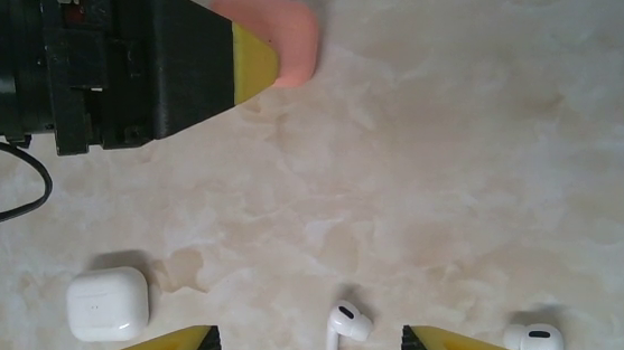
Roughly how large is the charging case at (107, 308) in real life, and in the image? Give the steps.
Physical span ~ 4.2 cm
Edges: (106, 270), (109, 340)
Span in pixels = sqrt((109 - 106)**2 + (340 - 270)**2) = 70 px
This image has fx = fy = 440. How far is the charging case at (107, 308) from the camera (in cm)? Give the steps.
Depth = focal length * physical span / span in pixels = 440 * 4.2 / 70 = 26.4 cm
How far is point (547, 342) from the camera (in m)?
0.173
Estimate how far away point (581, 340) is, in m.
0.180
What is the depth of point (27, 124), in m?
0.167
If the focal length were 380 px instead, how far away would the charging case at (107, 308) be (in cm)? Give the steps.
Depth = focal length * physical span / span in pixels = 380 * 4.2 / 70 = 22.8 cm
